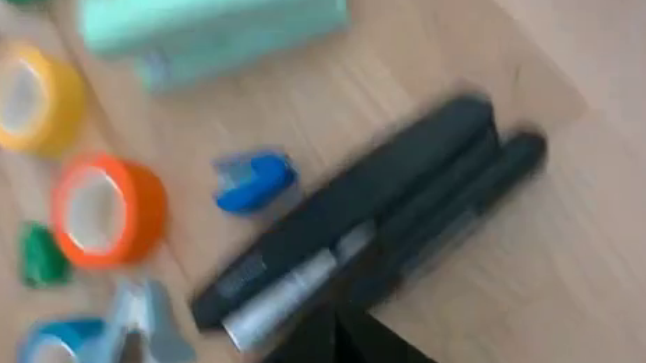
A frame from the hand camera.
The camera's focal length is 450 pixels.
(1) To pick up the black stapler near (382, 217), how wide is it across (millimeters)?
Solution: 46 millimeters.
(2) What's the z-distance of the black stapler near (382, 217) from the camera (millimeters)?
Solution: 164 millimeters.
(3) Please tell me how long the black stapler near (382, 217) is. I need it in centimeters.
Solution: 13 centimeters.
